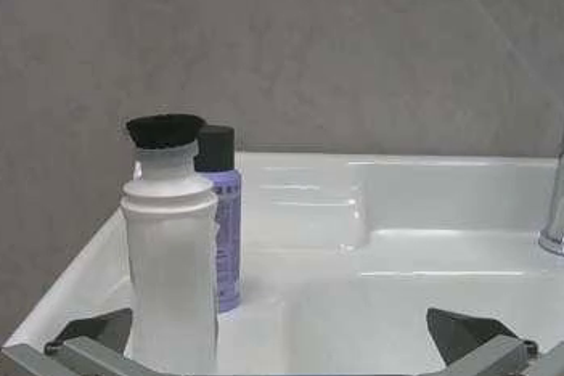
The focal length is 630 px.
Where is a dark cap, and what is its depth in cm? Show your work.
Position in the image: (216, 158)
Edge pixels: (214, 126), (214, 171)
Span in the image = 171 - 126 = 45 px
Physical span ~ 2.9 cm
Depth = focal length * physical span / span in the image = 630 * 2.9 / 45 = 40.6 cm
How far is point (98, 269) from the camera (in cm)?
39.0
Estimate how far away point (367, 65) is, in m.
0.605
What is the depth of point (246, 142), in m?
0.627
